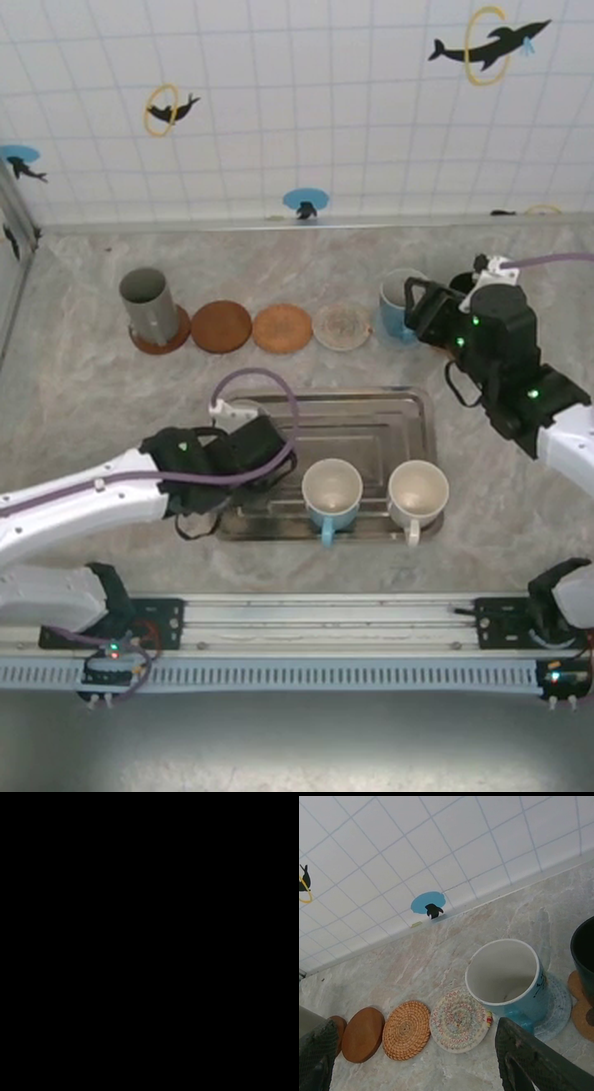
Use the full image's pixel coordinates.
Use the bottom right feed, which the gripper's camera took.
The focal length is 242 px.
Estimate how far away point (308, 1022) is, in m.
0.47
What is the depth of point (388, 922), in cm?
64.6
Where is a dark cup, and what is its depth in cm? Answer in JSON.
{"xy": [590, 955], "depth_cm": 26.8}
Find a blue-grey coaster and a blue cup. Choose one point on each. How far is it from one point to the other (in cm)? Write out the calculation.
Blue-grey coaster: pixel (558, 1008), depth ≈ 30.0 cm
Blue cup: pixel (507, 981), depth ≈ 32.6 cm
Difference across the image ≈ 6.2 cm
Depth difference = 32.6 − 30.0 = 2.6 cm
Total distance = √(difference across the image² + depth difference²) = √(6.2² + 2.6²) = 6.7 cm
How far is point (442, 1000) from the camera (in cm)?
41.3
